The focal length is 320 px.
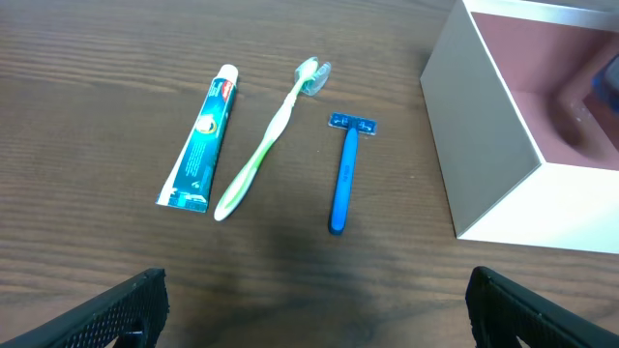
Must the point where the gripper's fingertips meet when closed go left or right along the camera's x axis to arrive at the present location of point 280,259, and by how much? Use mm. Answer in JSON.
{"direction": "left", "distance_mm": 19}

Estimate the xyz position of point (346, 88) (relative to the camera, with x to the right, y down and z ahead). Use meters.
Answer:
(0.036, -0.088, 0.320)

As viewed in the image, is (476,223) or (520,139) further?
(476,223)

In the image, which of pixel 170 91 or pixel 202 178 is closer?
pixel 202 178

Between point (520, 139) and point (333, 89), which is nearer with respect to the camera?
point (520, 139)

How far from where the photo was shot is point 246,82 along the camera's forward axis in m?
0.310

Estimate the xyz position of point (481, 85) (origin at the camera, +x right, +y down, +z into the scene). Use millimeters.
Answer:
(119, -62, 218)

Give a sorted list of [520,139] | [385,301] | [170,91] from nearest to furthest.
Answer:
[520,139] < [385,301] < [170,91]

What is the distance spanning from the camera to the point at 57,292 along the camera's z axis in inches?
7.23

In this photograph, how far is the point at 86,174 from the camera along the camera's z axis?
0.231 metres

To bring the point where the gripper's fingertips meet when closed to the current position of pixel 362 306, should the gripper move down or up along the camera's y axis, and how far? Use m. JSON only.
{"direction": "down", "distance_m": 0.050}

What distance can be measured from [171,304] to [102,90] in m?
0.211

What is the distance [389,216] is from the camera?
238mm

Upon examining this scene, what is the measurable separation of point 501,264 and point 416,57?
0.247 meters

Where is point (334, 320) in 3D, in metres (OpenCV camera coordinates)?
(0.014, 0.089, 0.191)

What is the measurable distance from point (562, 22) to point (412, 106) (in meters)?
0.147

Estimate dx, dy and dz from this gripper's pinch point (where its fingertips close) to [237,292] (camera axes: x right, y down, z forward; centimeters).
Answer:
(-4.5, 4.0, 9.9)

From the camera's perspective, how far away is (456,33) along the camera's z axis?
0.865ft

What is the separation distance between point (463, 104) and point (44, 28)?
1.378 feet

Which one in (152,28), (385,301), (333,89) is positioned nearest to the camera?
(385,301)

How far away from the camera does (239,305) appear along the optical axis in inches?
7.49

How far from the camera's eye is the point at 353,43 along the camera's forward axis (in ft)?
1.211

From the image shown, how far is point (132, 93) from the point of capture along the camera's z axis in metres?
0.285

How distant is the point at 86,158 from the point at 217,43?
0.181 metres

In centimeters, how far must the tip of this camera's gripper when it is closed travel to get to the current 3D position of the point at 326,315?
11.1

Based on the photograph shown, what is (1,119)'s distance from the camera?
0.252 meters

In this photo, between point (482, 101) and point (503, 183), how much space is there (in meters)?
0.063
